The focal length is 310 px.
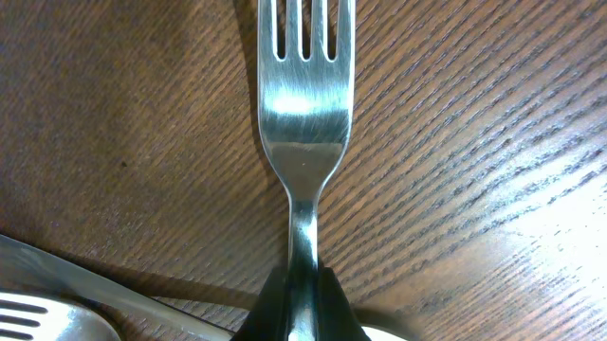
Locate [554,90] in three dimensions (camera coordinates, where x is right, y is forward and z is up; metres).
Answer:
(0.069, 0.083, 0.022)

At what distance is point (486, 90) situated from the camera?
0.09m

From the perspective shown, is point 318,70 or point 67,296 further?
point 67,296

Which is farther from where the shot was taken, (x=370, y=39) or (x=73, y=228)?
(x=73, y=228)

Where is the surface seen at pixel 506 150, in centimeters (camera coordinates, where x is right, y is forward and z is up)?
(5.9, 8.7, 0.5)

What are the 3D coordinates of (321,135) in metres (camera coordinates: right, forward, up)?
(0.006, 0.088, 0.010)

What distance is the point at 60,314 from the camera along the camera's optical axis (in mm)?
109

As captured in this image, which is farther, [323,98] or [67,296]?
[67,296]

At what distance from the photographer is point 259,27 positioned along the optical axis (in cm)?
8.5

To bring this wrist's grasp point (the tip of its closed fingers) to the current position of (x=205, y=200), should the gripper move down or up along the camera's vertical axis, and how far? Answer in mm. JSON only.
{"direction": "up", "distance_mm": 25}

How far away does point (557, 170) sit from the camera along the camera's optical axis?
8.7 centimetres

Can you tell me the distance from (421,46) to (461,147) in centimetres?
3.1

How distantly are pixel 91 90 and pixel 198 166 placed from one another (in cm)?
4.1

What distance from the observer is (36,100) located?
98 millimetres

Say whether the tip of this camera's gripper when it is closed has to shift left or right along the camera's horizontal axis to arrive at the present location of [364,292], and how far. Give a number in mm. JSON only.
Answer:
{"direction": "right", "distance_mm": 21}

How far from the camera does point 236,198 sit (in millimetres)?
97

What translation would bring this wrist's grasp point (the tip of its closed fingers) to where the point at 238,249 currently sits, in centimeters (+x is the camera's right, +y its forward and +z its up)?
(-2.0, 0.6, 0.9)

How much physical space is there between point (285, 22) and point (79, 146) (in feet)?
0.25

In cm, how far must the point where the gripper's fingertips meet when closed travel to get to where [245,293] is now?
2.1

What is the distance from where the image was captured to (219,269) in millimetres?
103

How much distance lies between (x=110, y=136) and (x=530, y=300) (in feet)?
0.47

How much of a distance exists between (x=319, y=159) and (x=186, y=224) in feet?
0.16

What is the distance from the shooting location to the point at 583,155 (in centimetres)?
8.6

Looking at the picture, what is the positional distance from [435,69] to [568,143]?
0.04 meters

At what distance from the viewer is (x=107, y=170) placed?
100mm
